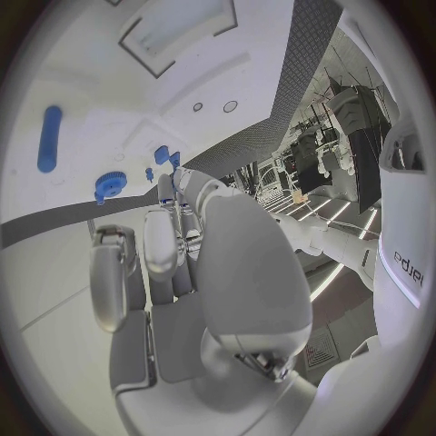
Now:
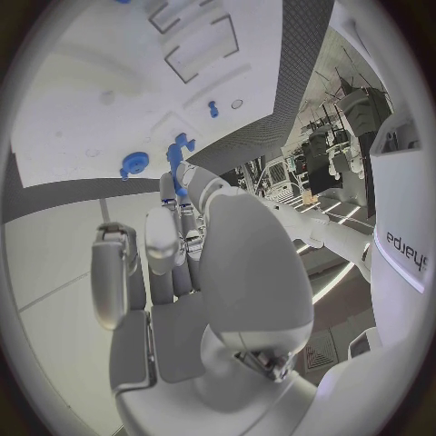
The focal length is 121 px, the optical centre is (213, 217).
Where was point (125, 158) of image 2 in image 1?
[98, 180]
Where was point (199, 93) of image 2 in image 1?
[180, 93]
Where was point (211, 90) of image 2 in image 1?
[196, 88]
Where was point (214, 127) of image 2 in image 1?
[202, 136]
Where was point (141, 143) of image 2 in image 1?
[113, 161]
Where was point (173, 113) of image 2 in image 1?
[147, 123]
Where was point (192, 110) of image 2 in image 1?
[172, 116]
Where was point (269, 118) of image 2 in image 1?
[265, 122]
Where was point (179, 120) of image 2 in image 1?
[157, 130]
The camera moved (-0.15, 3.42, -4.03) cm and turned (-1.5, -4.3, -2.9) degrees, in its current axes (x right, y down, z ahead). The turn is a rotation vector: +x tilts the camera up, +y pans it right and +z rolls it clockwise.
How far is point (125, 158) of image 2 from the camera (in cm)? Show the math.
Match in image 1: (98, 180)
Lens distortion: too large to triangulate
Estimated depth ≈ 20.4 cm
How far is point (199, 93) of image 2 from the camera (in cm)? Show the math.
Match in image 1: (180, 93)
Lens distortion: too large to triangulate
Estimated depth ≈ 14.1 cm
